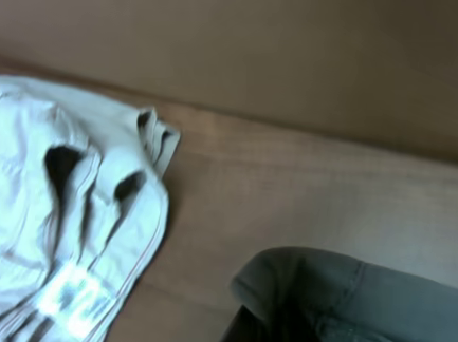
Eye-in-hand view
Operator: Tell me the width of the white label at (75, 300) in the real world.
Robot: 4.8 cm.
